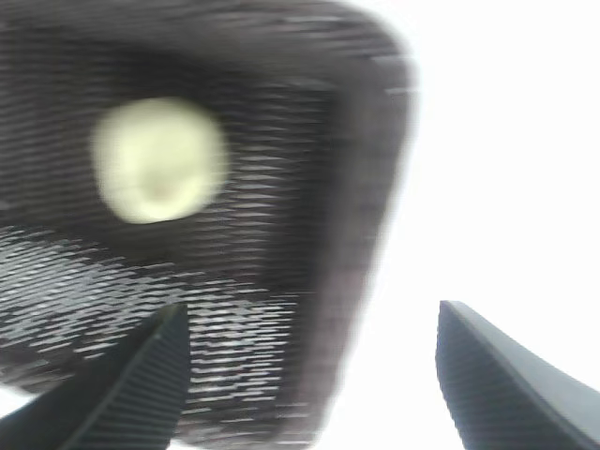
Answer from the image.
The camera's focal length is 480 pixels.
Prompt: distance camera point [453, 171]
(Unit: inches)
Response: about 10.6 in

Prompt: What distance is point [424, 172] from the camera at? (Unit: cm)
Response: about 27.5 cm

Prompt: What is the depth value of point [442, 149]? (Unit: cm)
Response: about 27.1 cm

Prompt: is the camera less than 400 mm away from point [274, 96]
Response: yes

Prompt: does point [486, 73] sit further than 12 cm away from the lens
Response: yes

